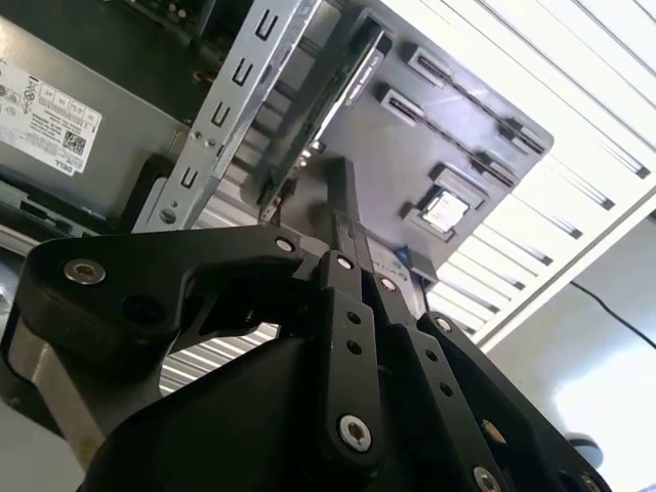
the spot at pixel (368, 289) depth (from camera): 12 cm
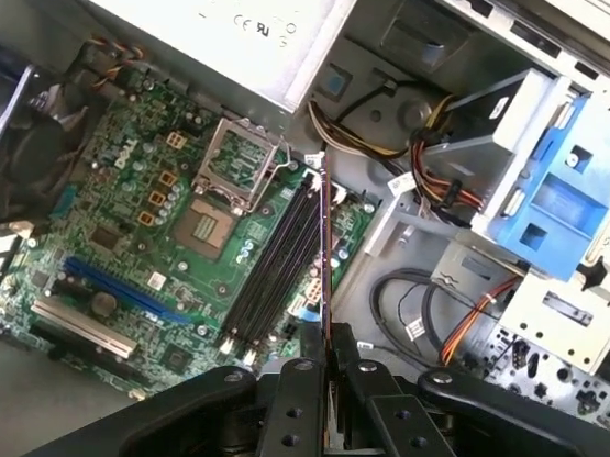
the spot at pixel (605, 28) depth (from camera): 20 cm
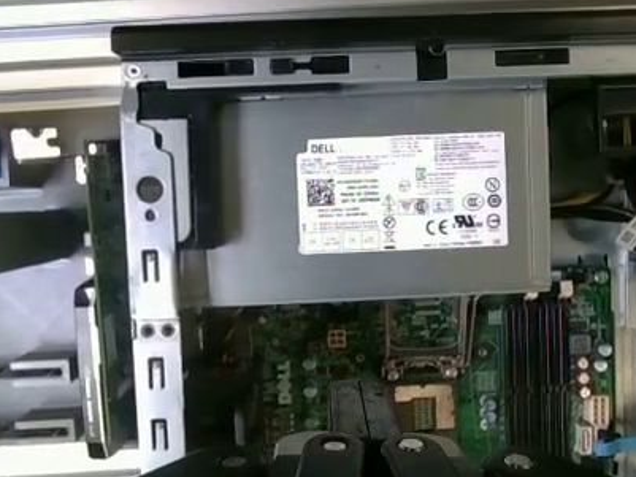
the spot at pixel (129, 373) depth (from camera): 34 cm
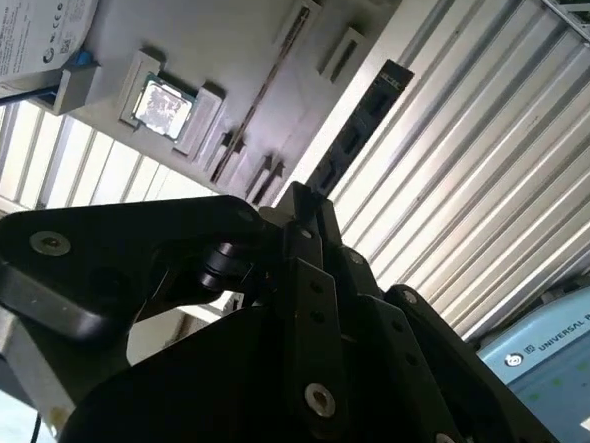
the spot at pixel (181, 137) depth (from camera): 29 cm
